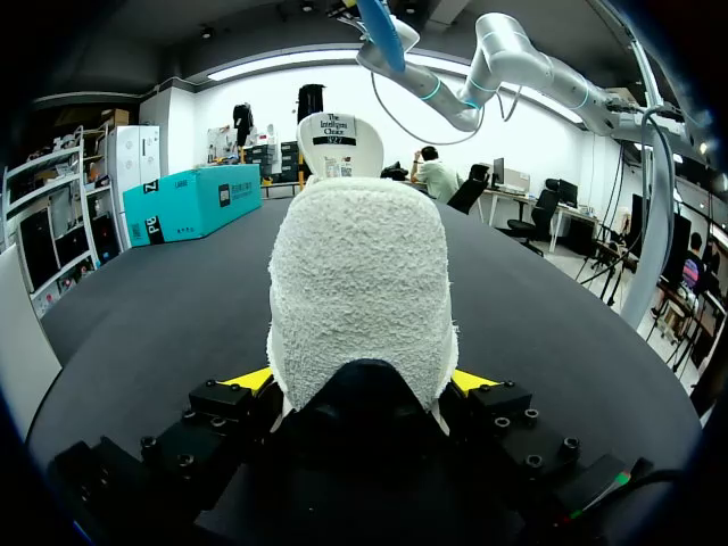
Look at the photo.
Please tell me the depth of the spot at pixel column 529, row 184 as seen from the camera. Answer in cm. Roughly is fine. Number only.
303
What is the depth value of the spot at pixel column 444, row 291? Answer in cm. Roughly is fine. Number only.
7
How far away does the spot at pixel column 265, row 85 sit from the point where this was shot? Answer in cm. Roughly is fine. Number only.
237
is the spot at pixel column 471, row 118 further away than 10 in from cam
yes
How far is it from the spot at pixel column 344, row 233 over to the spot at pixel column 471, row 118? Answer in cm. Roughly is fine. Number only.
77
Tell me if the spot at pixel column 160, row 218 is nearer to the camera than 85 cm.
yes
